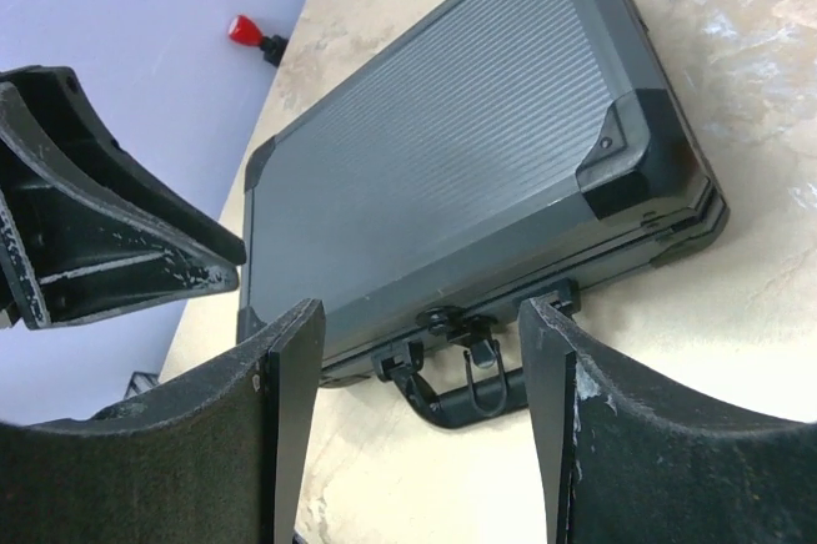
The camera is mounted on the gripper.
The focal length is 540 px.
Prompt: gripper axis vs the case at pixel column 489, row 179: inside 4 cm? True or false?
Response: false

Prompt: What forward advance puts the fingertips level with the case at pixel column 489, row 179 in cm? Reply in plain English.
Response: Measured along the approach axis, the fingertips are short of the case at pixel column 489, row 179 by 14.2 cm.

